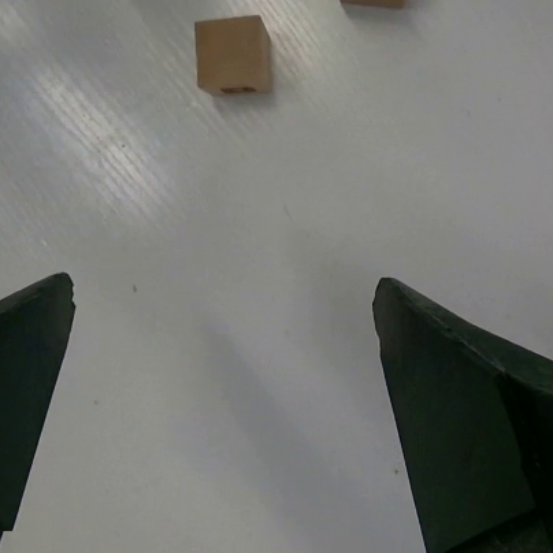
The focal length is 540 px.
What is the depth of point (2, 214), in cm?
29.1
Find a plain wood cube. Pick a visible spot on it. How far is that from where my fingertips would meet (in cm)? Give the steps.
Where the fingertips would meet: at (222, 288), depth ≈ 14.9 cm
Plain wood cube: at (234, 56), depth ≈ 23.6 cm
Forward = object depth - fingertip depth = 23.6 - 14.9 = 8.7 cm
Right of the fingertips ≈ 0.2 cm
Down from the fingertips ≈ -9.1 cm
Distance = √(forward² + right² + down²) = √(8.7² + 0.2² + (-9.1)²) = 12.6 cm
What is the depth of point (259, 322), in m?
0.274
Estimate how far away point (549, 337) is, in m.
0.252
